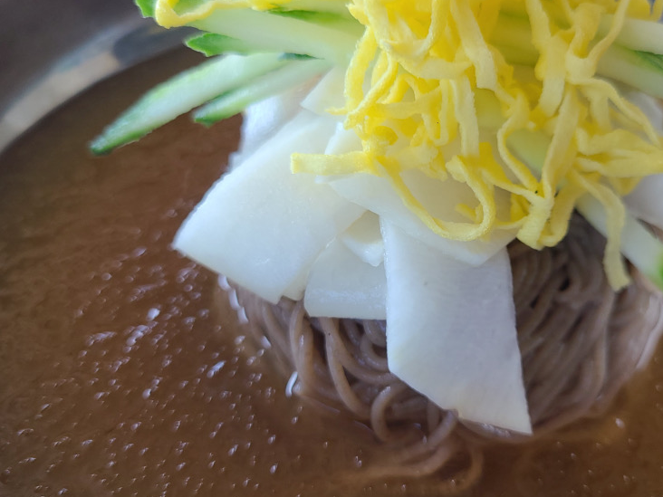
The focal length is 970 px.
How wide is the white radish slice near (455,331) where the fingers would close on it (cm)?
3.0 cm
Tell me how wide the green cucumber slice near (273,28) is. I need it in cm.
0.8 cm
